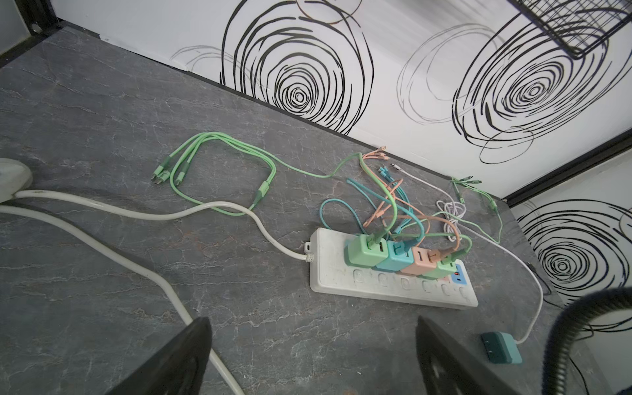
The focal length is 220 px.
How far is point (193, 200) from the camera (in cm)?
28.9
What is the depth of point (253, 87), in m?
0.470
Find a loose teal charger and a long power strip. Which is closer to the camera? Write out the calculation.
Loose teal charger: at (500, 348), depth ≈ 35.5 cm
Long power strip: at (341, 274), depth ≈ 29.2 cm
Compare the depths: 29.2 < 35.5
Closer to the camera: long power strip
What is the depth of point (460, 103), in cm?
50.0
